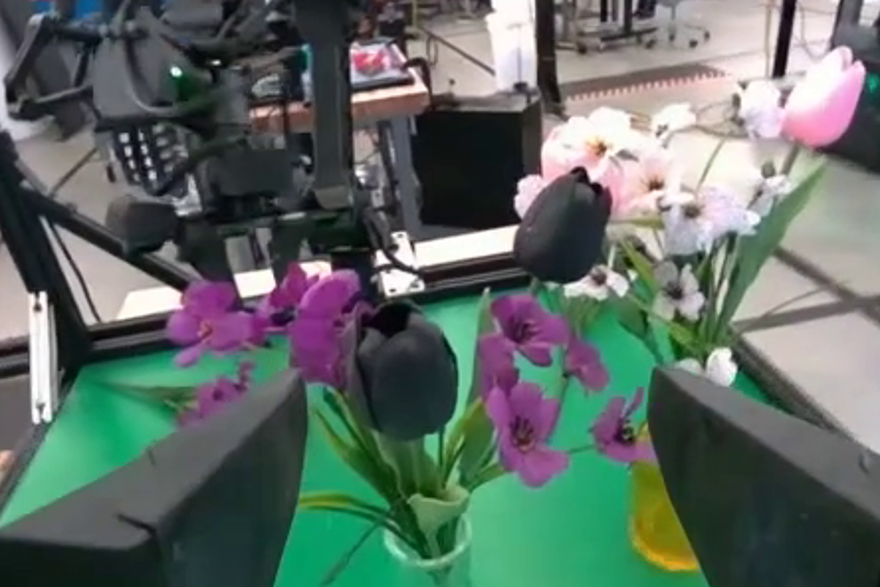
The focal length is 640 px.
Is the gripper's right side, from the camera's view, the side facing the yellow vase?
Yes.

Does the yellow vase lie within pixel columns width / 2 to width?
Yes.

If someone wrongly assumed the dark bloom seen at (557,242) and the yellow vase were equally far from the camera, would they underestimate or overestimate how big the dark bloom is compared with the yellow vase?
Overestimate.

In pixel coordinates where y counts downward from the top row, which of the dark bloom or the yellow vase has the larger y value?
The yellow vase.

If a ripple spread out evenly in all directions from the camera, which object would it pass second, the dark bloom or the yellow vase?
The yellow vase.

